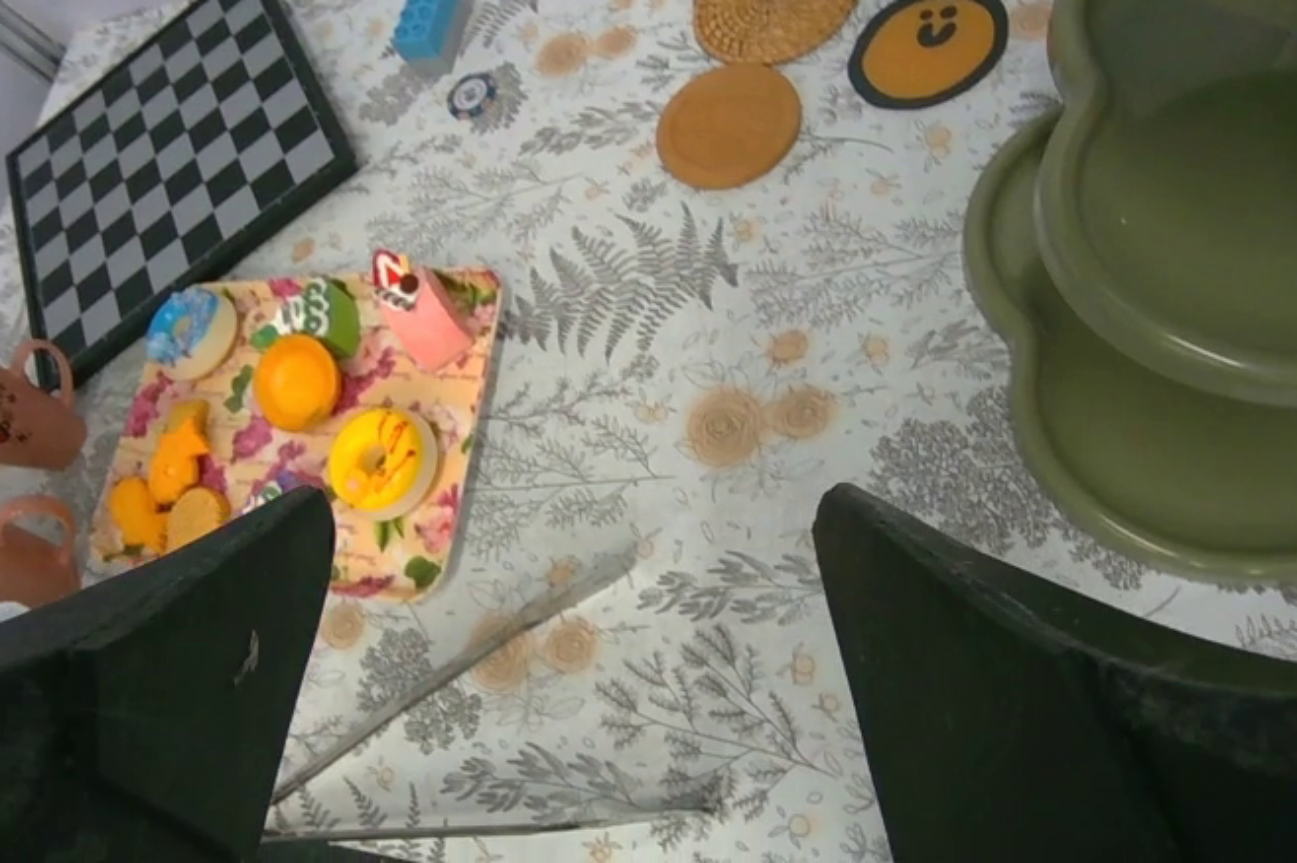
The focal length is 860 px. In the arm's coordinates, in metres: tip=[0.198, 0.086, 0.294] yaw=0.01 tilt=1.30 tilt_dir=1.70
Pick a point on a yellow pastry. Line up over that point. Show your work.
Yellow pastry: at (381, 464)
Where the gripper would land: (820, 661)
Error right in the picture: about -0.241 m
Error up in the picture: about 0.123 m
Picture right, in the arm's axes = (cos(yaw), sin(yaw)) = (cos(0.01), sin(0.01)) = (1.000, 0.010)
Picture up, in the arm's axes = (-sin(yaw), cos(yaw)) = (-0.010, 1.000)
Move = error right * picture right + error up * picture up = -0.241 * (1.000, 0.010) + 0.123 * (-0.010, 1.000) = (-0.242, 0.121) m
Goal = tip + move = (0.198, 0.086) + (-0.242, 0.121) = (-0.044, 0.207) m
Distance to move = sqrt((-0.242)^2 + 0.121^2) = 0.271 m
Lined up to begin with (within 0.02 m)? 0.271 >= 0.02, so no
